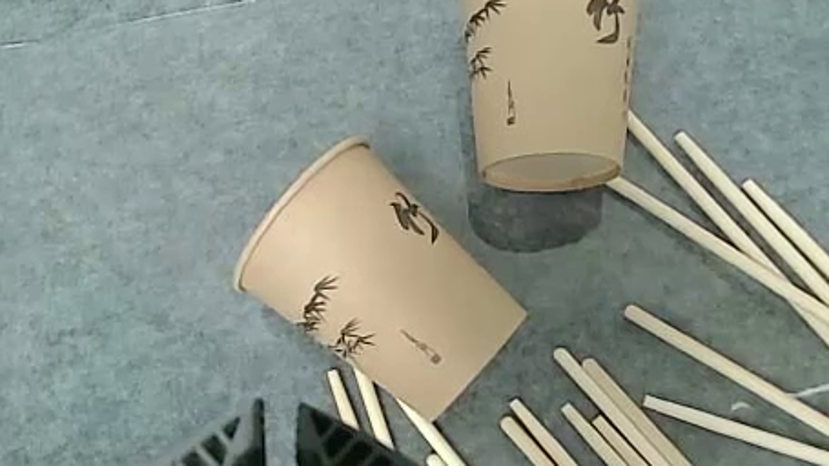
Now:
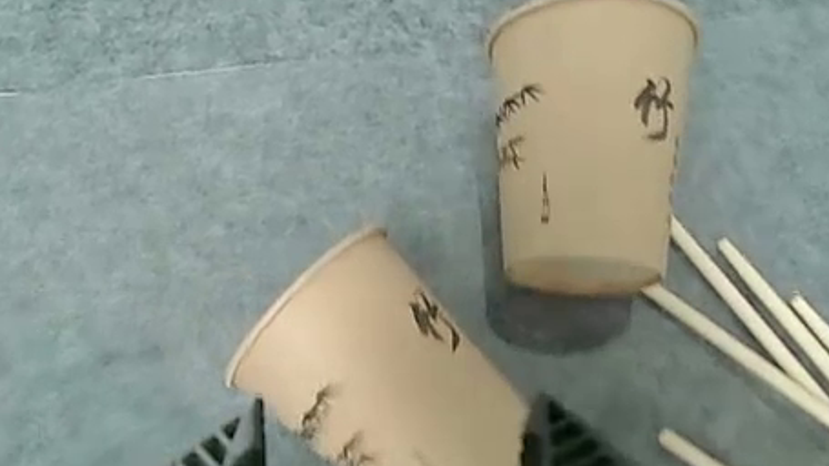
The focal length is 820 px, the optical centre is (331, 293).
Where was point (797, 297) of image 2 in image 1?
[748, 181]
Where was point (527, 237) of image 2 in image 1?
[497, 140]
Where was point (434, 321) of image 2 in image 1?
[414, 217]
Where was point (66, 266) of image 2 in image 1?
[82, 200]
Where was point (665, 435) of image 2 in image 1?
[630, 311]
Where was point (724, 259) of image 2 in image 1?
[681, 150]
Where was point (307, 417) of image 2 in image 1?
[307, 310]
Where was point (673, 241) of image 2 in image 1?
[632, 136]
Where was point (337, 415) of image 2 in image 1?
[334, 305]
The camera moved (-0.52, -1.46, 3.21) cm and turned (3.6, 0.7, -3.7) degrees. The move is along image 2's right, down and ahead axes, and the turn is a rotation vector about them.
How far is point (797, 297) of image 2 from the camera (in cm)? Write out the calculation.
Match in image 1: (748, 181)
Lens distortion: small
Corrected for the turn = (748, 181) rotated by (-3.6, -0.7, 3.7) degrees = (738, 260)
Shift in x = 738 − 797 = -59 px
Pixels from centre = 738 − 331 = 407 px
Depth = (focal length × move right − pixels from centre × move ahead) ÷ shift = (820 × (-0.52) − 407 × 3.21) ÷ (-59) = (-426.4 − 1306.47) ÷ (-59) = -1732.87 ÷ (-59) = 29.4 cm
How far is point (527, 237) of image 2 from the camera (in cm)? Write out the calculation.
Match in image 1: (497, 140)
Lens distortion: small
Corrected for the turn = (497, 140) rotated by (-3.6, -0.7, 3.7) degrees = (493, 204)
Shift in x = 493 − 527 = -34 px
Pixels from centre = 493 − 331 = 162 px
Depth = (focal length × move right − pixels from centre × move ahead) ÷ shift = (820 × (-0.52) − 162 × 3.21) ÷ (-34) = (-426.4 − 520.02) ÷ (-34) = -946.42 ÷ (-34) = 27.8 cm
